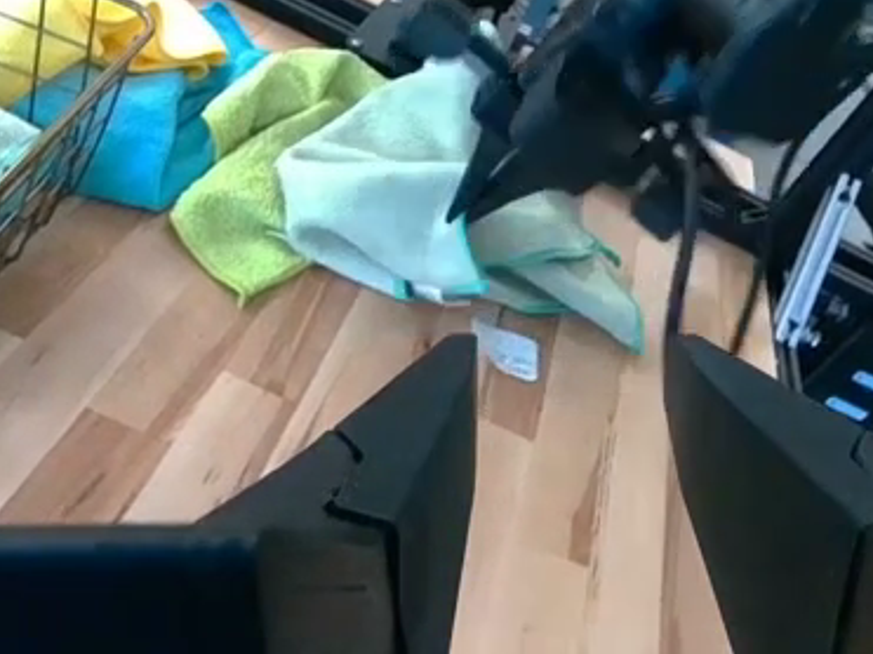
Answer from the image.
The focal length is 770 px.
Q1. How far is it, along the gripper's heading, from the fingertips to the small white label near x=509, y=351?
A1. 347 mm

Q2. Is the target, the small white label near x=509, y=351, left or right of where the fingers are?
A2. left

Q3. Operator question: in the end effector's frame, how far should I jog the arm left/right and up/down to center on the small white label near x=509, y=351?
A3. 14 mm to the left and 184 mm down

